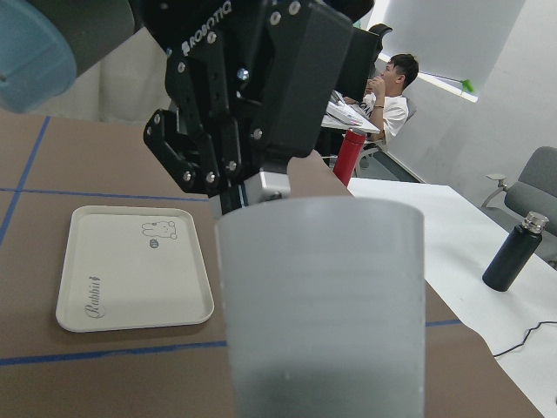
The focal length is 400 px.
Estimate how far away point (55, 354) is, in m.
0.514
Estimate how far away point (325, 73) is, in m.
0.168
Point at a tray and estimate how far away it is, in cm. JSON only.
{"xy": [134, 273], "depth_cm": 67.0}
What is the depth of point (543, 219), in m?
1.000
